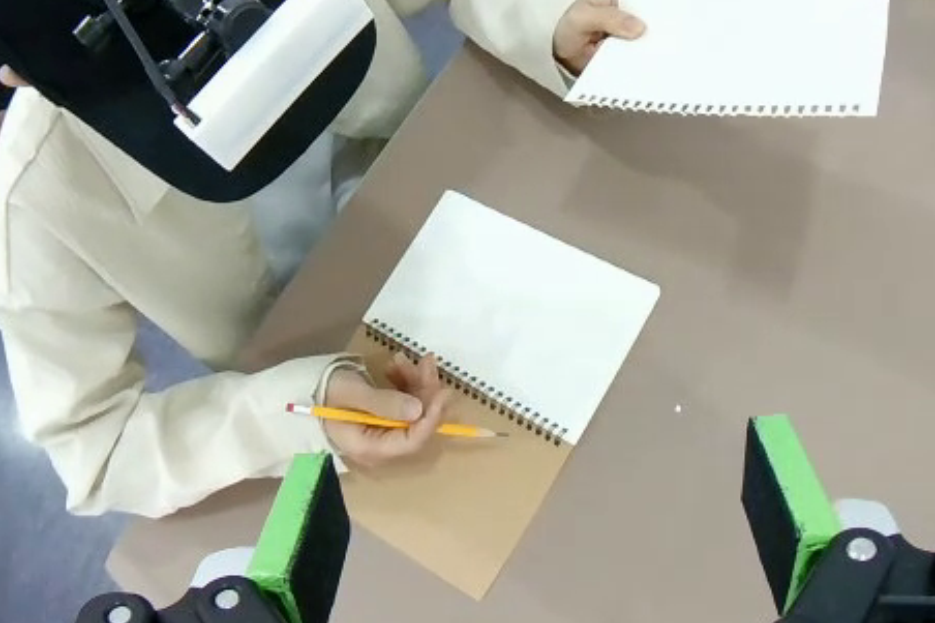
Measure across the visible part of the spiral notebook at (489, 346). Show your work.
Real size ≈ 28.0 cm
Edge pixels: (383, 537), (551, 237)
Size in the image = √((551 − 383)² + (537 − 237)²) = 344 px
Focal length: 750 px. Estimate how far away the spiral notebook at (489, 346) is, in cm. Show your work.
Depth = focal length × real size ÷ size in the image = 750 × 28.0 ÷ 344 = 61.0 cm
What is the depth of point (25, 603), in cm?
147.1
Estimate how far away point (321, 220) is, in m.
0.769
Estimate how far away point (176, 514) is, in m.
0.602
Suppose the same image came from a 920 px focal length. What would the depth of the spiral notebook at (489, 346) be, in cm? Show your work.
Depth = focal length × real size ÷ size in the image = 920 × 28.0 ÷ 344 = 74.9 cm
